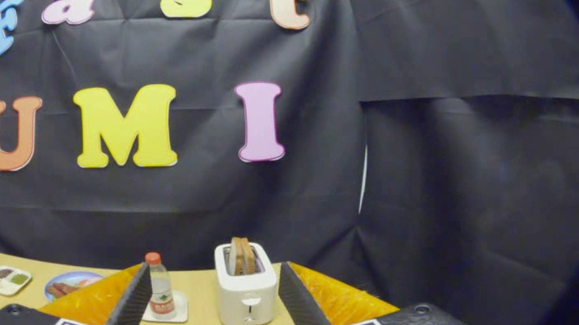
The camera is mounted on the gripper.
[request] I wonder if the point at column 112, row 147 is further away from the camera than the small bottle @ column 160, row 286.
[reply] yes
[request] Is the white toaster @ column 246, row 295 more than 20 cm from where the picture was taken?
[reply] yes
[request] Range to the patterned plate @ column 70, row 284 in centimetres?
[reply] 47.5 cm
[request] For this image, is the point at column 132, row 33 less than 30 cm away from the camera?
[reply] no
[request] Kindly provide the distance between the point at column 386, row 85 and the white toaster @ column 246, row 295. Use centimetres.
[reply] 84.8 cm
[request] How far is the patterned plate @ column 70, row 284 from the small bottle @ column 160, row 286 in centimetres?
[reply] 35.5 cm
[request] Depth reading at the point at column 386, row 85 in centimetres?
[reply] 86.7 cm
